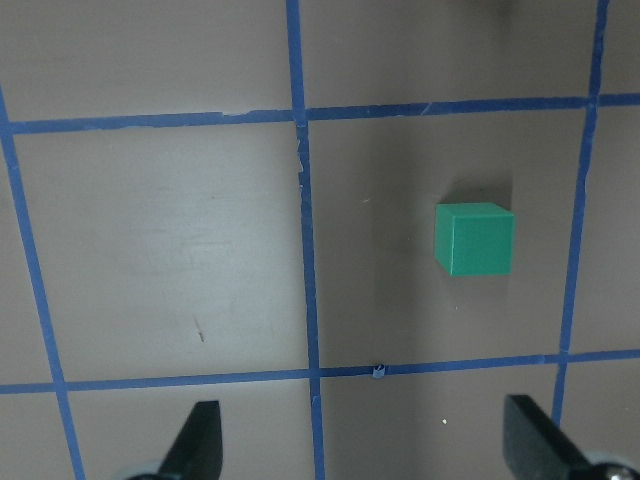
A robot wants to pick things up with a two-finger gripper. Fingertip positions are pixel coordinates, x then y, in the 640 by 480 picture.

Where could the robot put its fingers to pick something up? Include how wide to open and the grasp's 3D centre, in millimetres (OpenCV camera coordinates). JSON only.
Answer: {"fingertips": [[429, 269], [509, 199]], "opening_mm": 89, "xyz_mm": [124, -3, 397]}

